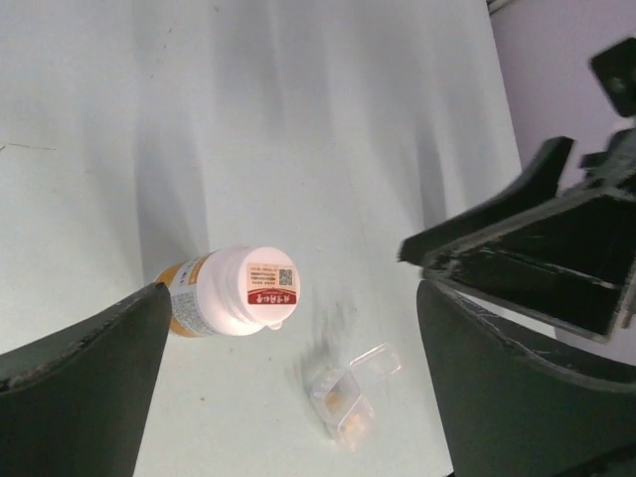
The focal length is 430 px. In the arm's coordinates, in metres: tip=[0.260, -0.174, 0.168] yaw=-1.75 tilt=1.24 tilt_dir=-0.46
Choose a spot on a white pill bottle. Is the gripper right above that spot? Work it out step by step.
White pill bottle: pixel (235, 288)
Going straight down, the gripper lands at: (135, 323)
Offset right in the picture ≈ 0.012 m
Offset up in the picture ≈ 0.010 m
Picture right, in the arm's axes = (cos(yaw), sin(yaw)) = (cos(-1.75), sin(-1.75)) = (-0.178, -0.984)
Picture up, in the arm's axes = (-sin(yaw), cos(yaw)) = (0.984, -0.178)
Move = offset right * picture right + offset up * picture up = 0.012 * (-0.178, -0.984) + 0.010 * (0.984, -0.178) = (0.008, -0.014) m
Goal = tip + move = (0.260, -0.174) + (0.008, -0.014) = (0.268, -0.188) m
Distance to move = sqrt(0.008^2 + (-0.014)^2) = 0.016 m
Lined up (within 0.02 m)? 0.016 < 0.02, so yes
